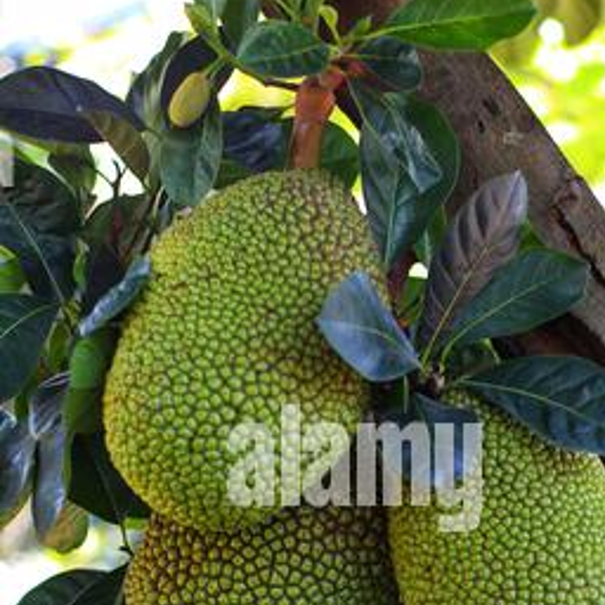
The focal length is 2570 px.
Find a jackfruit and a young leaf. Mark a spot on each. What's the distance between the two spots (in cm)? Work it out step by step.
Jackfruit: pixel (237, 350), depth ≈ 206.9 cm
Young leaf: pixel (566, 402), depth ≈ 212.6 cm
Offset across the image ≈ 27.3 cm
Depth offset = 212.6 − 206.9 = 5.7 cm
Straight-line distance = √(offset across the image² + depth offset²) = √(27.3² + 5.7²) = 27.9 cm
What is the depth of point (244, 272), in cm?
209.8
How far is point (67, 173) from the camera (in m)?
2.350
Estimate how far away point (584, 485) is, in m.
2.153
